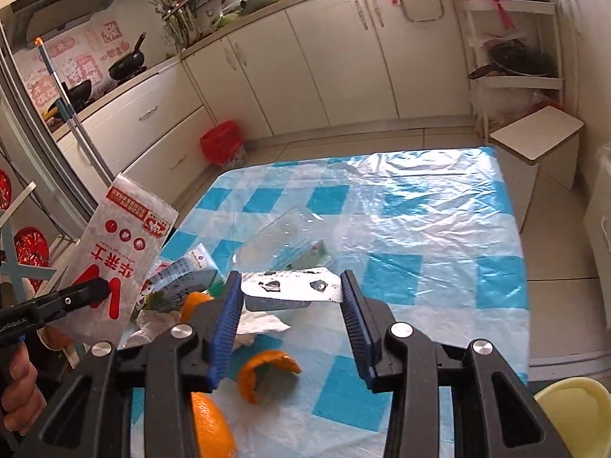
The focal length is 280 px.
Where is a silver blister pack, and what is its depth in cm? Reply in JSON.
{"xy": [292, 290], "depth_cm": 11.3}
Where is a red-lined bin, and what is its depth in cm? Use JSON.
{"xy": [222, 144], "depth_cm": 148.9}
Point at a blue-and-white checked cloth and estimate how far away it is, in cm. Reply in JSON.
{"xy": [427, 270], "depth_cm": 23.4}
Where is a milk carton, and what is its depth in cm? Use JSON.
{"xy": [189, 274], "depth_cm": 28.4}
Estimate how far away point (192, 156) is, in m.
1.53
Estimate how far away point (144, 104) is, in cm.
123.3
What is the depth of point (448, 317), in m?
0.19
